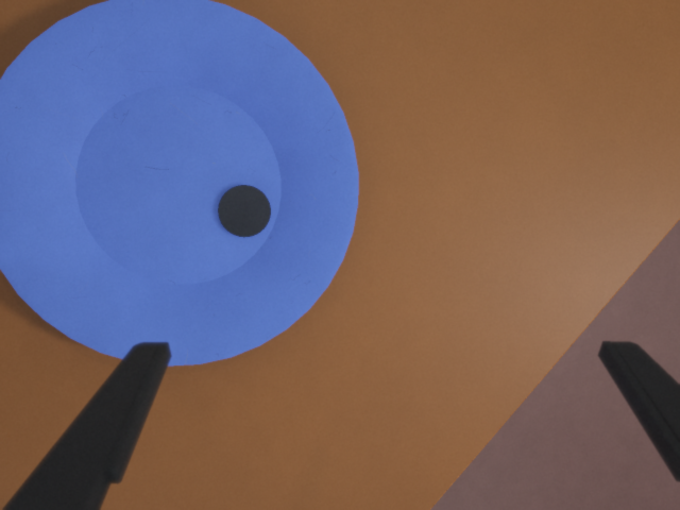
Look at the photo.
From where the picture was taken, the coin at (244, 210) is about 24.3 centimetres away.
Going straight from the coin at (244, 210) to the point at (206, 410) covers 10.0 centimetres.
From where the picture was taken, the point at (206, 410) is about 25.3 centimetres away.
